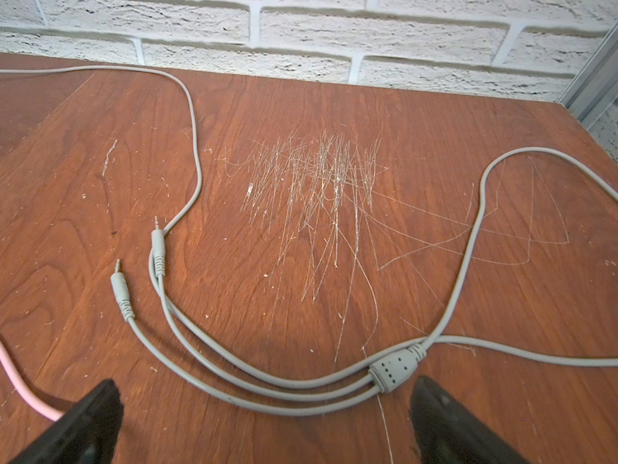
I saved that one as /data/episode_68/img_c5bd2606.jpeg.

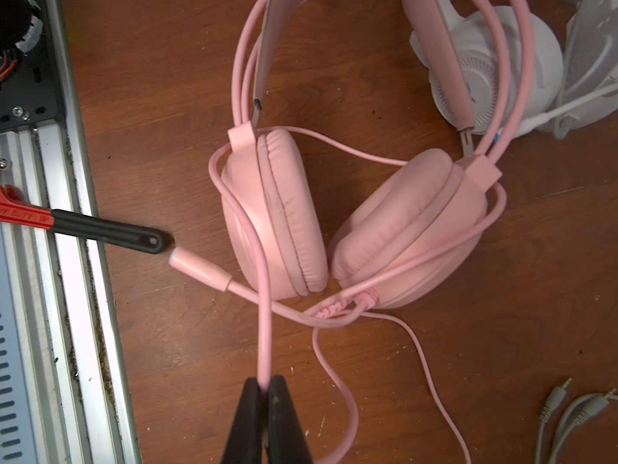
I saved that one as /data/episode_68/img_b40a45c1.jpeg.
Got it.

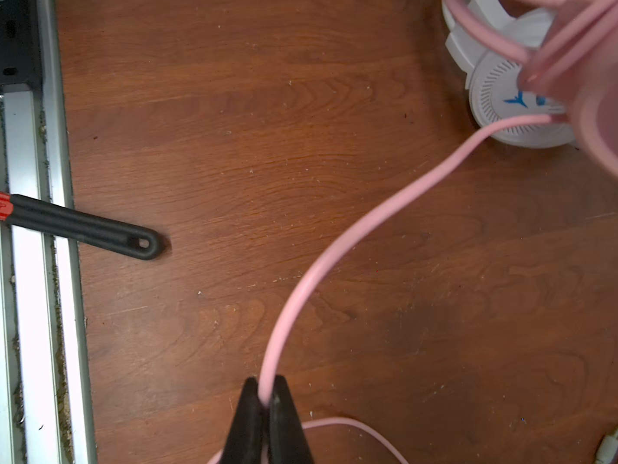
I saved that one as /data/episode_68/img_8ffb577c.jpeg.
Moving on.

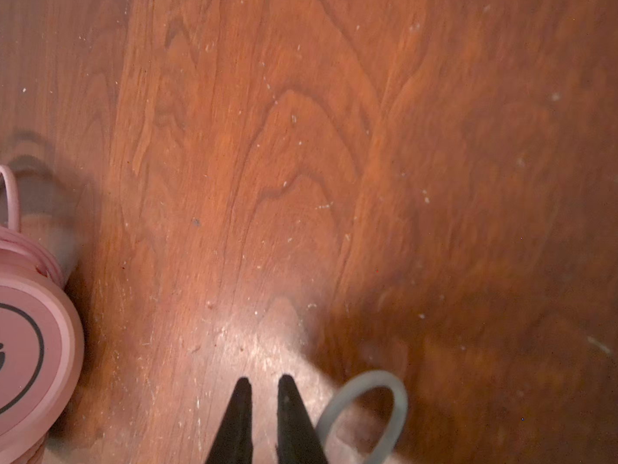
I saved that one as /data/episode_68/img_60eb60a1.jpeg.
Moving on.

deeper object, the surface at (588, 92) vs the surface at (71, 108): surface at (71, 108)
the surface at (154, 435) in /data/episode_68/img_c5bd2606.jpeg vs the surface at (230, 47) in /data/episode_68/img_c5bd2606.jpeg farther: surface at (230, 47) in /data/episode_68/img_c5bd2606.jpeg
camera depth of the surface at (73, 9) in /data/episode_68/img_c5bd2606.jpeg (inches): 14
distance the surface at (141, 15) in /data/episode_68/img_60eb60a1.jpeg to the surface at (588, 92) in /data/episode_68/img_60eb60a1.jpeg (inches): 7
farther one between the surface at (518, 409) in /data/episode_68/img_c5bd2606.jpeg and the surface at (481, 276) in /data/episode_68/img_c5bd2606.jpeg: surface at (481, 276) in /data/episode_68/img_c5bd2606.jpeg
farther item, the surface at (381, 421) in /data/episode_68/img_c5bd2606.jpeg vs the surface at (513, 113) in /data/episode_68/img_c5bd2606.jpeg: surface at (513, 113) in /data/episode_68/img_c5bd2606.jpeg
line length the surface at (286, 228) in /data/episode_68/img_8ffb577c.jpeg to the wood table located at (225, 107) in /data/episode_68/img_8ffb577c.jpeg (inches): 4
